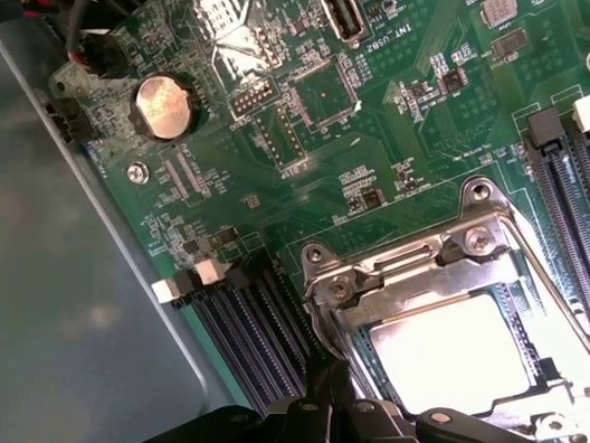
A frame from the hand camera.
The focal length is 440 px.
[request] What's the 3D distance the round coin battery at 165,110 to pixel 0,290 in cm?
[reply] 7.3
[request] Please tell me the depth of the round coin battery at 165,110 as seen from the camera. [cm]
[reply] 14.5
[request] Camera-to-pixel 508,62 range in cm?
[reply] 11.9
